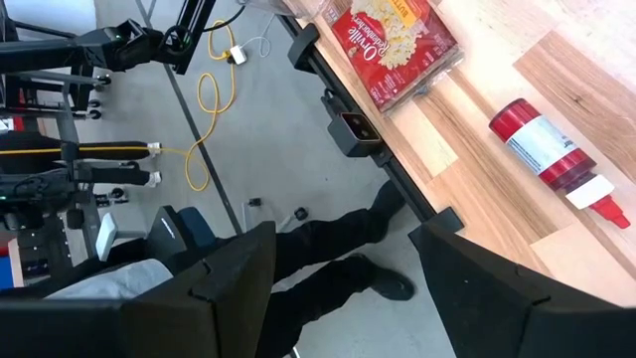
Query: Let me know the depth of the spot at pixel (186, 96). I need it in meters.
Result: approximately 2.52m
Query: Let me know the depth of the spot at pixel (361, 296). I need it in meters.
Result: approximately 1.46m
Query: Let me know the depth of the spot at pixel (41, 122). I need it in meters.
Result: approximately 3.57m
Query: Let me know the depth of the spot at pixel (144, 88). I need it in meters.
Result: approximately 3.08m
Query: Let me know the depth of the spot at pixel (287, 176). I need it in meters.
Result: approximately 1.75m
